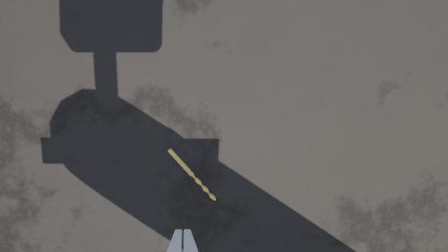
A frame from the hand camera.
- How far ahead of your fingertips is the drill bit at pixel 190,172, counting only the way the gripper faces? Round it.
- Something like 0.11 m.
